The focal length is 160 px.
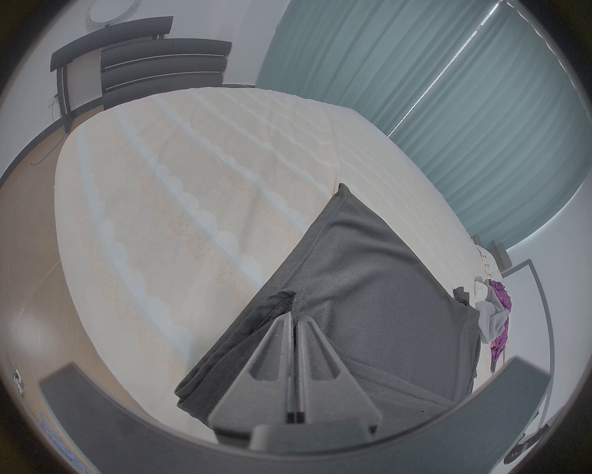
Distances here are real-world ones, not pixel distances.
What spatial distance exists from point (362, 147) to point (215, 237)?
1.630 feet

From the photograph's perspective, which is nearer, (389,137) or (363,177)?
(363,177)

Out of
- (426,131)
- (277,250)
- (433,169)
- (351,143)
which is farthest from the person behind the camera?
(433,169)

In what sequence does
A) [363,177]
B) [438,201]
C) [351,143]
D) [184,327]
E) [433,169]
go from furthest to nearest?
[433,169]
[438,201]
[351,143]
[363,177]
[184,327]

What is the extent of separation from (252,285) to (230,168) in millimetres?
137

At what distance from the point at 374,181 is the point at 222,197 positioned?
1.041 ft

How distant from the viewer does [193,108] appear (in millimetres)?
209

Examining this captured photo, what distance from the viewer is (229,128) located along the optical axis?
0.219 meters

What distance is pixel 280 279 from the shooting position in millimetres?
131

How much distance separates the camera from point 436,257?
31.2 cm

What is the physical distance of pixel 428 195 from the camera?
22.57 inches

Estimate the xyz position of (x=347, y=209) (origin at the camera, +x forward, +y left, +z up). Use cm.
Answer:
(21.0, -7.1, 3.7)

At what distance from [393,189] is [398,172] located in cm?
20.7

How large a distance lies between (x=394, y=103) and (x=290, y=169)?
1507mm

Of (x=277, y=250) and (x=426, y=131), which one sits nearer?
(x=277, y=250)

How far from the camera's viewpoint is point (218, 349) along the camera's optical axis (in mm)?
88

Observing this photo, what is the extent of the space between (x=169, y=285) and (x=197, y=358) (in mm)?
56

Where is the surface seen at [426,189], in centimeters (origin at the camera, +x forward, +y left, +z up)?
(62.4, -63.5, 22.9)

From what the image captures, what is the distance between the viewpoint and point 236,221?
145 millimetres

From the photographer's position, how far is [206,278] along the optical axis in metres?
0.111

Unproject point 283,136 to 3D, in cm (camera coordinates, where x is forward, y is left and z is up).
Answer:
(26.9, 2.2, 18.8)

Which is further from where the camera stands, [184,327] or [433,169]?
[433,169]

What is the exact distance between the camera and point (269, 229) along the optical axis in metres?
0.157
